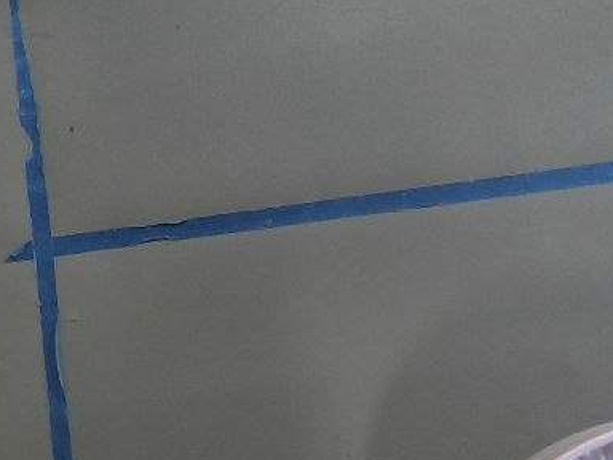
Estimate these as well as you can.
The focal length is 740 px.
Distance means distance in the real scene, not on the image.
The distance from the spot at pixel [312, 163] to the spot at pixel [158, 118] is 8.0cm.
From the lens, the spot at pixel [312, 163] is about 36.5cm away.
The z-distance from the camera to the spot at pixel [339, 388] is 35.6cm.
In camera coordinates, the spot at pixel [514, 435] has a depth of 35.3cm.
